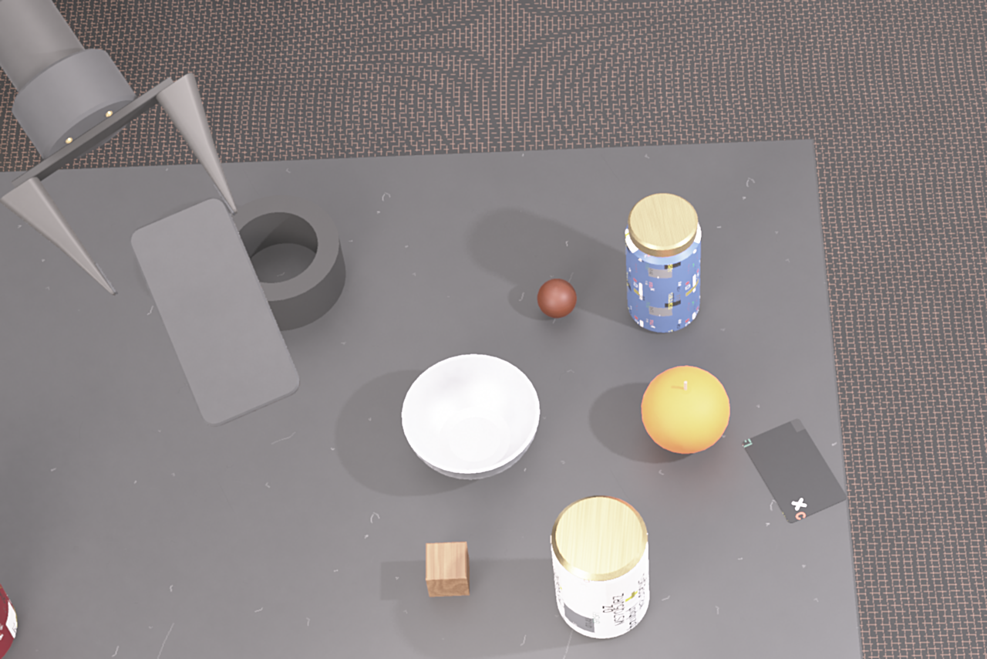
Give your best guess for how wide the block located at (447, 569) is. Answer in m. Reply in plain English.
Somewhere near 0.03 metres.
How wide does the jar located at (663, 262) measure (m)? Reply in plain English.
About 0.06 metres across.
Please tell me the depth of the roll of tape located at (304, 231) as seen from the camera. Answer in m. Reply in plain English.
It's roughly 2.00 metres from the lens.
